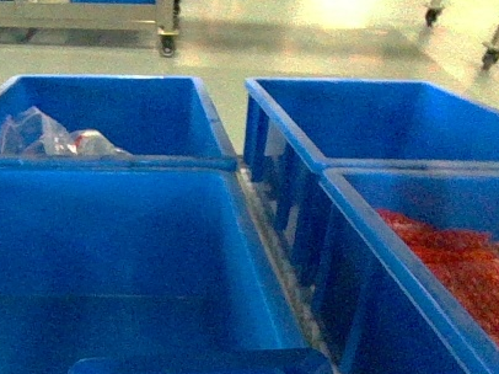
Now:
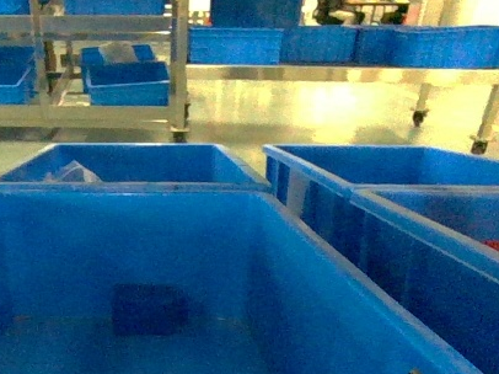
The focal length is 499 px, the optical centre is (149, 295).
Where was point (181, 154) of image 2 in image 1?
[155, 91]
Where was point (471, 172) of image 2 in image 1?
[464, 123]
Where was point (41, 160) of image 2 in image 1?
[1, 100]
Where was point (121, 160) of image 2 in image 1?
[90, 96]
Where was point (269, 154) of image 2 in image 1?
[251, 93]
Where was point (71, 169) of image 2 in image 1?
[31, 114]
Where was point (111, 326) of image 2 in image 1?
[67, 309]
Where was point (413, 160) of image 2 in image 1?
[407, 100]
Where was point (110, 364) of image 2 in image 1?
[61, 358]
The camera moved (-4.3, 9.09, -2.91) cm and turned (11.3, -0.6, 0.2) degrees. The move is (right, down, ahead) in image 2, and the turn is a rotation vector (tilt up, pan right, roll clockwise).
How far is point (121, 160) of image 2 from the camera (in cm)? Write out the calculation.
Same point in image 1: (90, 96)
Lens distortion: small
Corrected for the turn = (90, 96) rotated by (-11.3, 0.6, -0.2) degrees = (98, 203)
Parallax in y = 203 - 160 = 43 px
Pixels from centre = 203 - 295 = -92 px
Depth = (focal length * move down - pixels from centre * move ahead) / parallax = (499 * 9.09 - (-92) * (-2.91)) / 43 = (4535.91 - 267.72) / 43 = 4268.19 / 43 = 99.3 cm
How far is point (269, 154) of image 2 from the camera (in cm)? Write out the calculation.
Same point in image 1: (251, 93)
Lens distortion: small
Corrected for the turn = (251, 93) rotated by (-11.3, 0.6, -0.2) degrees = (250, 200)
Parallax in y = 200 - 154 = 46 px
Pixels from centre = 200 - 295 = -95 px
Depth = (focal length * move down - pixels from centre * move ahead) / parallax = (499 * 9.09 - (-95) * (-2.91)) / 46 = (4535.91 - 276.45) / 46 = 4259.46 / 46 = 92.6 cm
